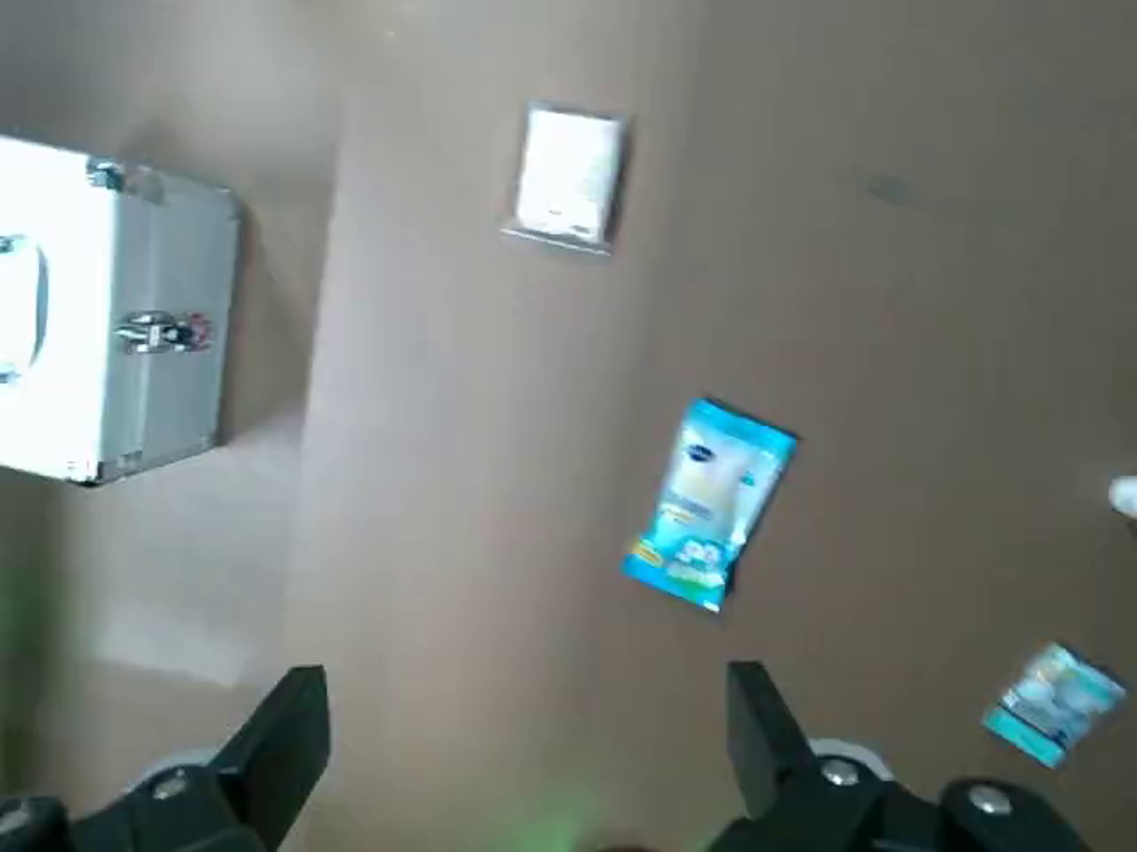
### the flat blue-and-white plastic packet @ <711, 506>, width
No need to be exact.
around 91 mm

### How long is the flat blue-and-white plastic packet @ <711, 506> in actual size? No need to be exact.
around 179 mm

### Please tell me the depth of the flat blue-and-white plastic packet @ <711, 506> as seen from the camera. No need to be exact.
around 614 mm

### The small plain white rectangular pack @ <569, 174> is how far from the camera? No need to be exact.
around 570 mm

